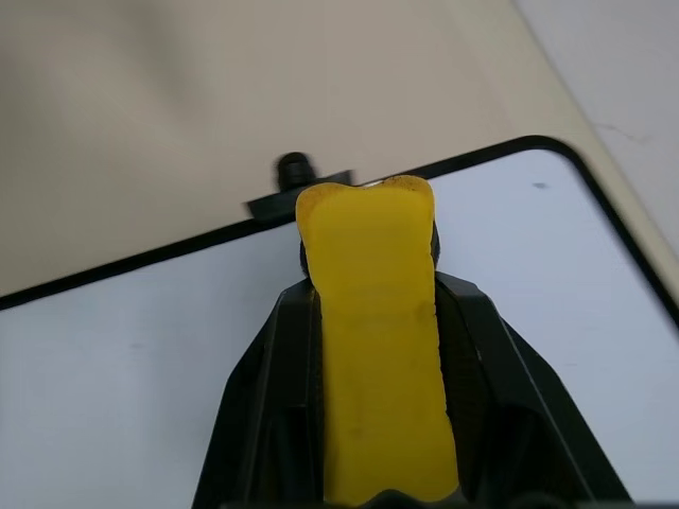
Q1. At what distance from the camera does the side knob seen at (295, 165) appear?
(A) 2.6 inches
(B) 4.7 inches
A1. B

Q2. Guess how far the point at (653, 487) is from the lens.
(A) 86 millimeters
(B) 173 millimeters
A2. A

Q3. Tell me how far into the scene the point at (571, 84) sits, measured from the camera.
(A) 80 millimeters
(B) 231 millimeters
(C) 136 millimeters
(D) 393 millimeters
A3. C

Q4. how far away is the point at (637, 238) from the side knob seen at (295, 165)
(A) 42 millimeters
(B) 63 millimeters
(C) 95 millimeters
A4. C

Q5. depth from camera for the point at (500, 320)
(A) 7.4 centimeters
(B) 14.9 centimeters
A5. A

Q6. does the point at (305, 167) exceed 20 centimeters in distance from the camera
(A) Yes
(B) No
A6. B

